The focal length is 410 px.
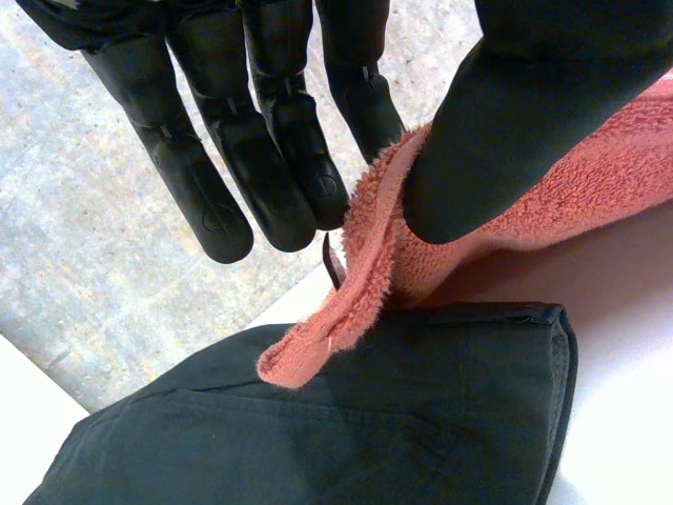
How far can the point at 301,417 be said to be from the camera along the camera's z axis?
21.4cm

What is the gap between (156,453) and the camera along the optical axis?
223 millimetres

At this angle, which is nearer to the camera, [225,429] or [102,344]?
[225,429]

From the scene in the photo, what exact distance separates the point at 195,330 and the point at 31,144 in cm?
32.3

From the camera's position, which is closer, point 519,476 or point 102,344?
point 519,476

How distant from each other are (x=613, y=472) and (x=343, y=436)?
0.361 ft

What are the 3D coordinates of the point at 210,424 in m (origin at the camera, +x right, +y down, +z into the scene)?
(-0.069, 0.092, 0.225)

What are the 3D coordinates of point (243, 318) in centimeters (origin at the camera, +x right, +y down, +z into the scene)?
(-14.3, 9.5, 62.8)

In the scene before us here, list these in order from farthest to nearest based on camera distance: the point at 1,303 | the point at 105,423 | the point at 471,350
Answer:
the point at 1,303
the point at 105,423
the point at 471,350

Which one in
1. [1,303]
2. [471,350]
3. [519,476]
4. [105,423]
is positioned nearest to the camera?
[519,476]

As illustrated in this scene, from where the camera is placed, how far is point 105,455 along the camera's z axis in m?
0.236

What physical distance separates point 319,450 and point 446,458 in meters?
0.063

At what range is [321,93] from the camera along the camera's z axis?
629 millimetres

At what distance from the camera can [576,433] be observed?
0.167m

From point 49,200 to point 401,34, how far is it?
56.9cm

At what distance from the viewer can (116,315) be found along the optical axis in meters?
0.574

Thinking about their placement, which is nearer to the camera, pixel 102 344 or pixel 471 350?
pixel 471 350

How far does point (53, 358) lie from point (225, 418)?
469 mm

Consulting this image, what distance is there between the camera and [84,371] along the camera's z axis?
1.875ft

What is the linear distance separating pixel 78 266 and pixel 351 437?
0.510m

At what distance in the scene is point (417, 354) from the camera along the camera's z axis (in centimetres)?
20.4

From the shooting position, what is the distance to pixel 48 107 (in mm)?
523

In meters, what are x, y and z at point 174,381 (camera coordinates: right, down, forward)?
(-0.097, 0.074, 0.244)
